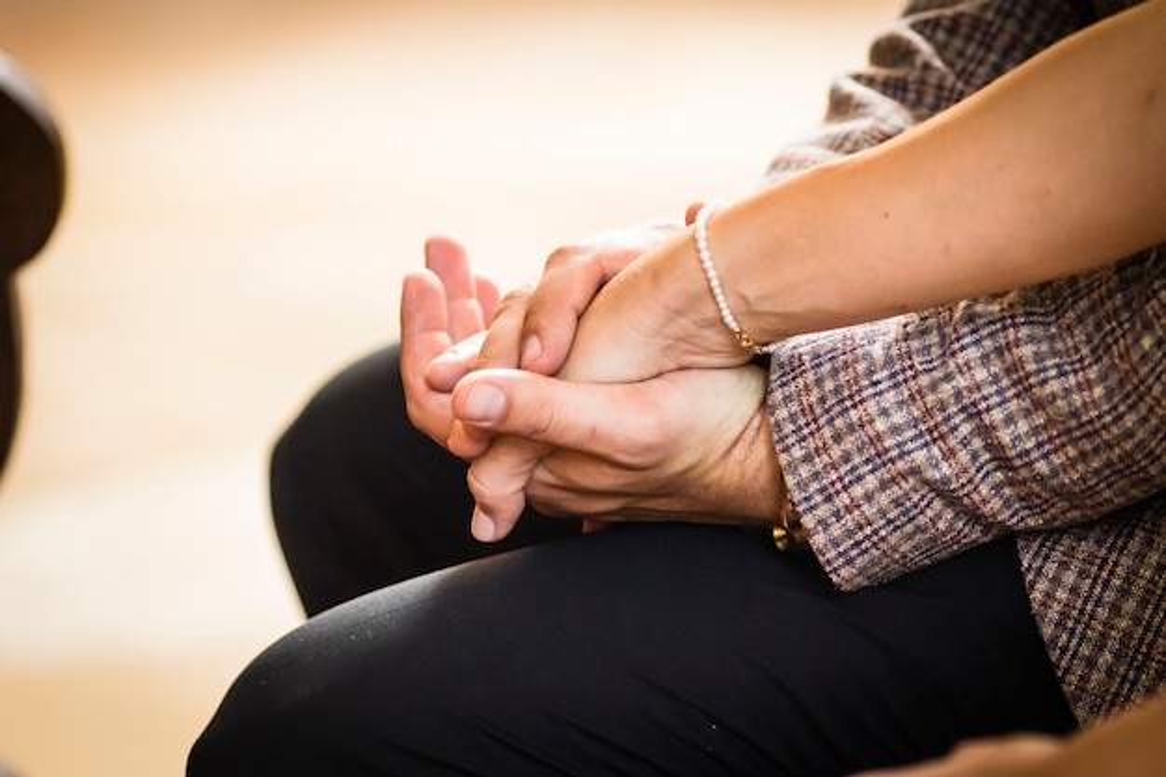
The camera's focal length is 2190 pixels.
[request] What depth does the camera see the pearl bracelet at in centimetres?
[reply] About 84.0 centimetres.
